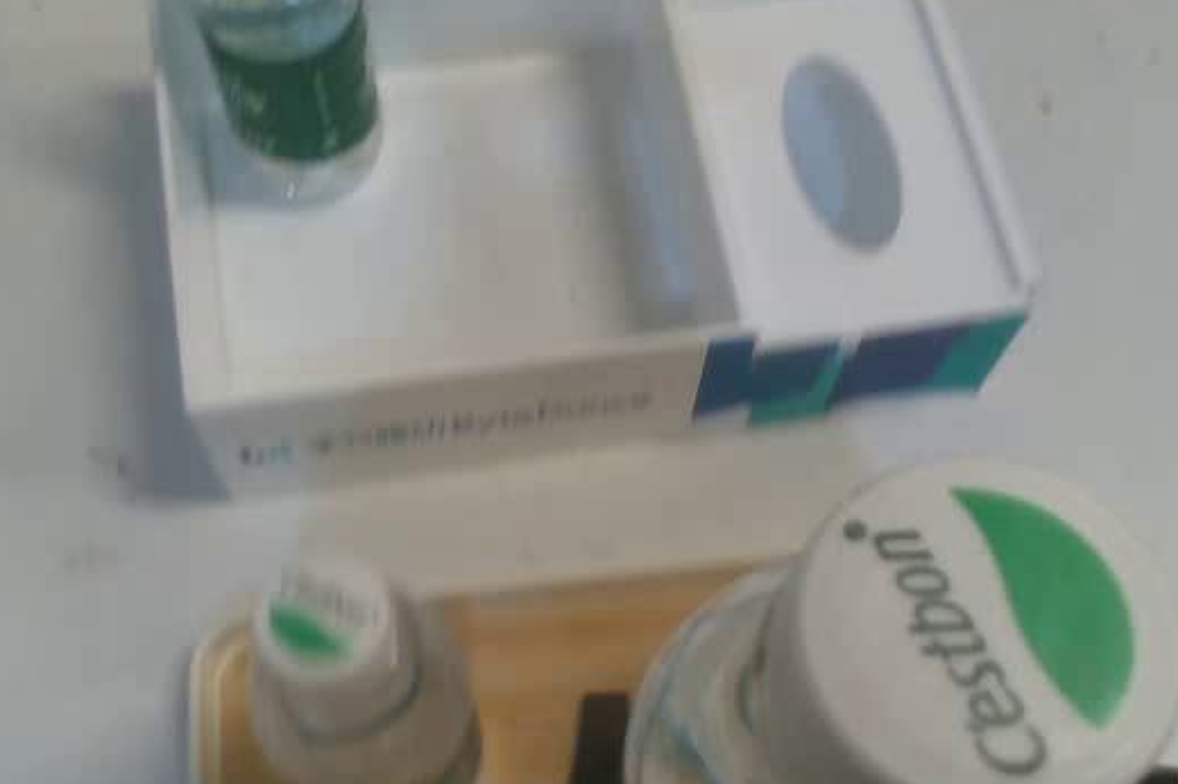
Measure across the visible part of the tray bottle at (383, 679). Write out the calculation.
Actual size: about 5.7 cm
Opposite edges: (251, 696), (465, 670)
Size in the image = sqrt((465 - 251)^2 + (696 - 670)^2) = 216 px
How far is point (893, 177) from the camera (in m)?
0.504
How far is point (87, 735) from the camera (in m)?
0.488
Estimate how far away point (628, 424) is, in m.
0.521
